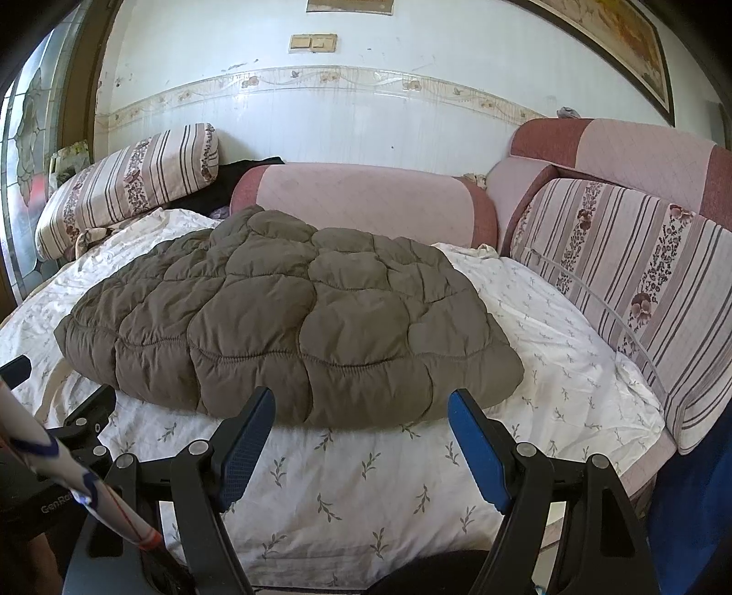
* **the surface at column 299, row 154 camera depth:** 895 mm.
* **the surface at column 265, row 342 observed depth:** 214 mm.
* **deeper of the surface at column 278, row 94 and the surface at column 568, row 182:** The surface at column 278, row 94.
* **distance between the surface at column 265, row 342 and the surface at column 400, row 388:** 115 mm.
* **depth at the surface at column 509, row 261:** 734 mm.
* **the surface at column 400, row 388 camera depth:** 220 mm.
